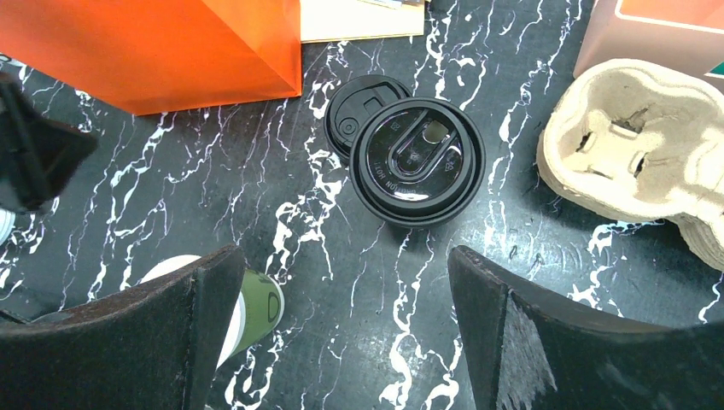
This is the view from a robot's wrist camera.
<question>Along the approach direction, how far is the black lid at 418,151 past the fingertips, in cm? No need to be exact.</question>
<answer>10 cm</answer>
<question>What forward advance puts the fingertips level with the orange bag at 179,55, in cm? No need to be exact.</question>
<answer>21 cm</answer>
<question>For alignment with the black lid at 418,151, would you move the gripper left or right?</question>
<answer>right</answer>
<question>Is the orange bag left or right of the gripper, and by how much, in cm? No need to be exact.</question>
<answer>left 14 cm</answer>
